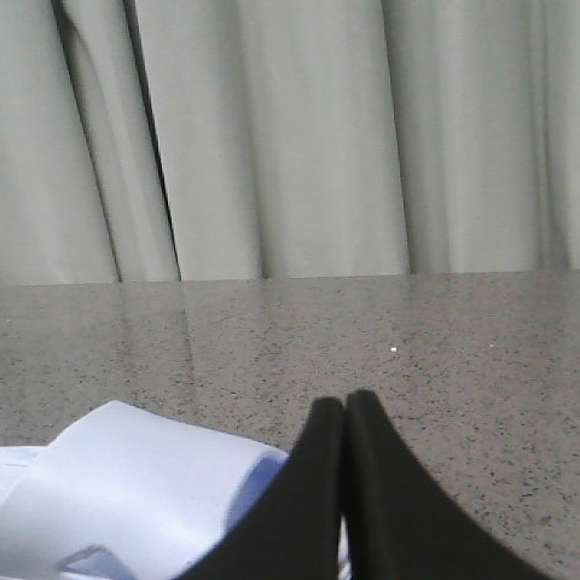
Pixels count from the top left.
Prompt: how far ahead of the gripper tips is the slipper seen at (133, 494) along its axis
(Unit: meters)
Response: 0.078

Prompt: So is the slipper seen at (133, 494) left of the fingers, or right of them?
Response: left

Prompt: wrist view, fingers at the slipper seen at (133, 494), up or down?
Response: down

